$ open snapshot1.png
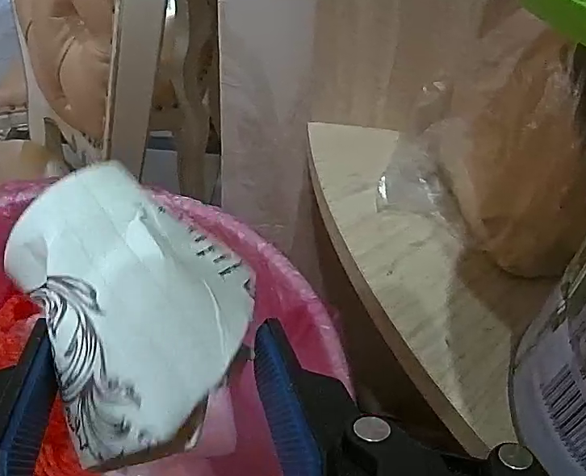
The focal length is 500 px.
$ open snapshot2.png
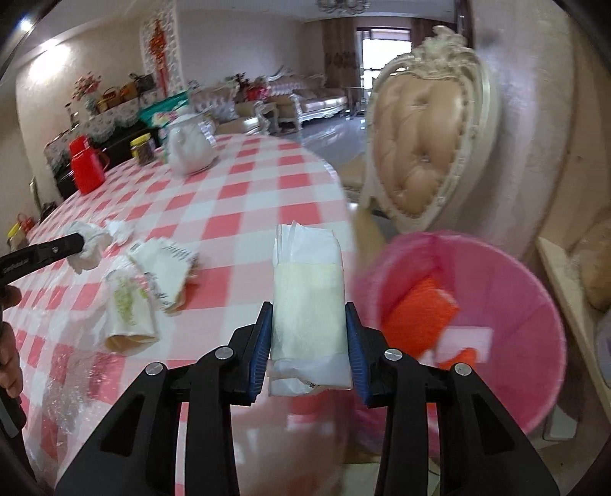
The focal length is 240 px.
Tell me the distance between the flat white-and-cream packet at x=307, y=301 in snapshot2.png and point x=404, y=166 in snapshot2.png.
50.3 cm.

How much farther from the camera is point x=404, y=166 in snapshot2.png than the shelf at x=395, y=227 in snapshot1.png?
27.7 cm.

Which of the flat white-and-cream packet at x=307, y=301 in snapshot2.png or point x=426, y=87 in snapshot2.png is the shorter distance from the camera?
The flat white-and-cream packet at x=307, y=301 in snapshot2.png.

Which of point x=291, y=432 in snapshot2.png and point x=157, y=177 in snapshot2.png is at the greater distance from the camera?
Point x=157, y=177 in snapshot2.png.

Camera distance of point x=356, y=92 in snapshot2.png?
439.0 cm.

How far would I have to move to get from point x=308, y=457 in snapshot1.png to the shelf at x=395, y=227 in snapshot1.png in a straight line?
15.5 cm.

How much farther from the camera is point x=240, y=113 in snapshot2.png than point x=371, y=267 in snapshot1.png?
254.4 cm.

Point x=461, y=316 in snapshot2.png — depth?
29.8 cm.

